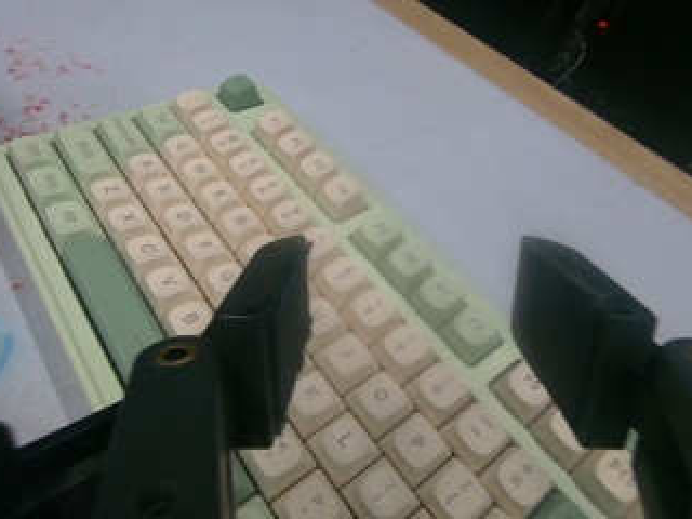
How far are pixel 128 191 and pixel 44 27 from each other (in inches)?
8.35

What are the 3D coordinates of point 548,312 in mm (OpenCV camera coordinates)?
(38, 10, 85)

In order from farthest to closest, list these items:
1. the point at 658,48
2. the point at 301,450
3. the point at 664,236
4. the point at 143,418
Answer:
the point at 658,48
the point at 664,236
the point at 301,450
the point at 143,418

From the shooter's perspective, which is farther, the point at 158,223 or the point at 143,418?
the point at 158,223

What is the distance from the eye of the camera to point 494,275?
0.800 ft

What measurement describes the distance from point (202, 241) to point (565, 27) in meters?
1.749

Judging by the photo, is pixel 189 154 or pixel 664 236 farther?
pixel 664 236

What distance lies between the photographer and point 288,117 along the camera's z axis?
0.781 ft

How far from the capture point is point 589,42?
1523mm

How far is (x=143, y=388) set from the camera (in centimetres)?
6.3

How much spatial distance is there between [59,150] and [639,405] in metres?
0.240

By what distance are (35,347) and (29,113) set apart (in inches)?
6.08

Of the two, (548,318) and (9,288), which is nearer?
(548,318)

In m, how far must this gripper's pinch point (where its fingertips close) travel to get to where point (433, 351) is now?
0.069

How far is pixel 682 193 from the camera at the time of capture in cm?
34.6

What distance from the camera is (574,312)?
3.00 inches

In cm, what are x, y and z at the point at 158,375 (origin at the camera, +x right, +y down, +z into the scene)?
(-2.6, 1.6, 6.5)

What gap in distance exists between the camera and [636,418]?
2.73 inches

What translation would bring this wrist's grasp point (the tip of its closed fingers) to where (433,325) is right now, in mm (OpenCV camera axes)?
(19, 22, 69)

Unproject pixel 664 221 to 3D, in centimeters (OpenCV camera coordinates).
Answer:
(21.3, -2.5, 29.8)

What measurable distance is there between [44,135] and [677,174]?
444mm

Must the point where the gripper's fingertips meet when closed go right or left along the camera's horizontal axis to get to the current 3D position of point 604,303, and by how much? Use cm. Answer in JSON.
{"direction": "right", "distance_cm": 2.5}

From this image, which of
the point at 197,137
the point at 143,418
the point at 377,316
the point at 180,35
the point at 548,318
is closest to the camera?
the point at 143,418

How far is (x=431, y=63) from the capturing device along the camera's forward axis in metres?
0.387

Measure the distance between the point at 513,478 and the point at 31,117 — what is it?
29.7 centimetres

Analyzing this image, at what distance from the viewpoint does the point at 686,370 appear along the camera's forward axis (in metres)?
0.059

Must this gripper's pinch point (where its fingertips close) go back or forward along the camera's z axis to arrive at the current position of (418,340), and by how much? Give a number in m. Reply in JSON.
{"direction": "forward", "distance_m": 0.058}
